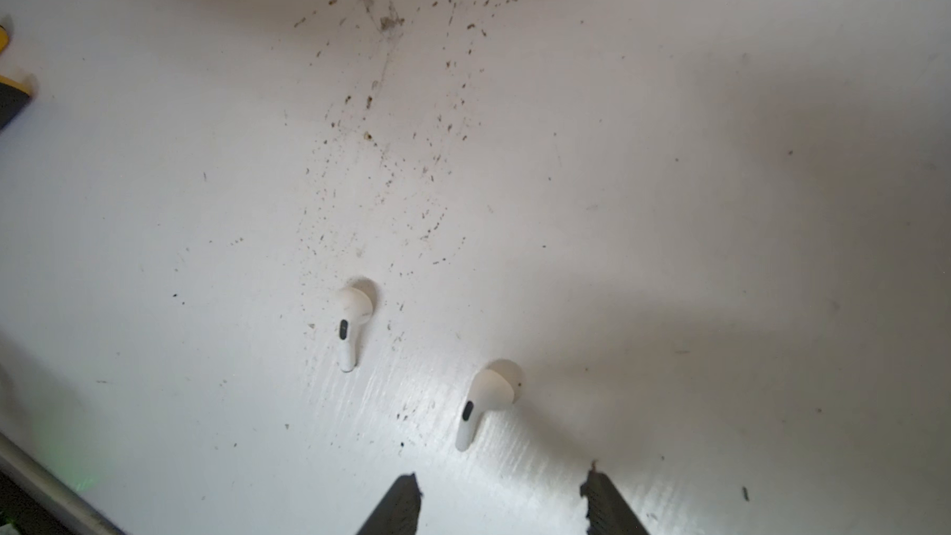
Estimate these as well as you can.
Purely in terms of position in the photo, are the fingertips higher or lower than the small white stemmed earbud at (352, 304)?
lower
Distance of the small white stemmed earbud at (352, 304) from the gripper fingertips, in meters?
0.086 m
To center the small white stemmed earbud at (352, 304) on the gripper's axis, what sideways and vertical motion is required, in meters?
0.057 m to the left; 0.020 m up
